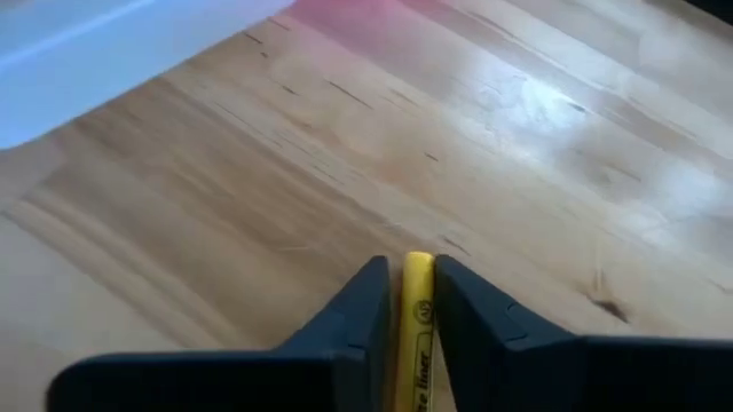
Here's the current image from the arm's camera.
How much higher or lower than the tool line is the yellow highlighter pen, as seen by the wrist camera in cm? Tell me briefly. 0.9 cm down in the wrist view.
